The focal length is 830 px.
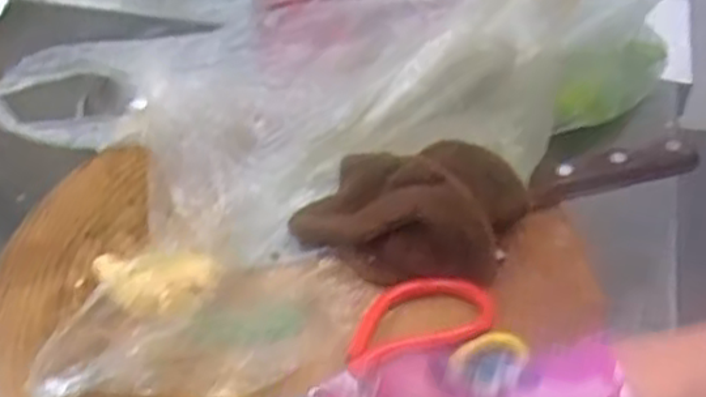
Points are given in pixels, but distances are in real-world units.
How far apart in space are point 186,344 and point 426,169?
0.197 meters

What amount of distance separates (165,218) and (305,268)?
0.335 ft

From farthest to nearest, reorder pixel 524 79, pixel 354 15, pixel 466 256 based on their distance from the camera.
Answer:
pixel 354 15, pixel 524 79, pixel 466 256

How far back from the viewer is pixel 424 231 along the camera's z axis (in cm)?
53.9

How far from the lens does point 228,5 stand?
36.73 inches

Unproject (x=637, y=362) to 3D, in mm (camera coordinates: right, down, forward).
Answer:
(109, 63, 321)

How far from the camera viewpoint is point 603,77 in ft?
2.583

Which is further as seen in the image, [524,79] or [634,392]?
[524,79]

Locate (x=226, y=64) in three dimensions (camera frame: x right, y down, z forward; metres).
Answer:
(-0.099, -0.105, 0.650)

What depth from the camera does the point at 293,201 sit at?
608mm

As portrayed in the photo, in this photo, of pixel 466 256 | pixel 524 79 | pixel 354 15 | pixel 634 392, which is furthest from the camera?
pixel 354 15

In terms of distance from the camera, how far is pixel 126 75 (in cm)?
64.1

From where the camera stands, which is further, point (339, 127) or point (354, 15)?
point (354, 15)

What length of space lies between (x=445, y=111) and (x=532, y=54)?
0.074 metres

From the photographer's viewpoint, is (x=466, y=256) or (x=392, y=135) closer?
(x=466, y=256)

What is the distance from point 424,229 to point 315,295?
3.51 inches

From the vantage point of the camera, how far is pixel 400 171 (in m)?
0.574

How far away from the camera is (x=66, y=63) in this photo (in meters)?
0.647

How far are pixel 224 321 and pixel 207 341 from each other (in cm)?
2.0

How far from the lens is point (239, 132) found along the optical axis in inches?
23.93

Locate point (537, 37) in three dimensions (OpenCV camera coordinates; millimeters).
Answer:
(134, -117, 607)

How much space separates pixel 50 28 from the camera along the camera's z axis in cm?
89.2

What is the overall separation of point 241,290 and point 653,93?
495 millimetres
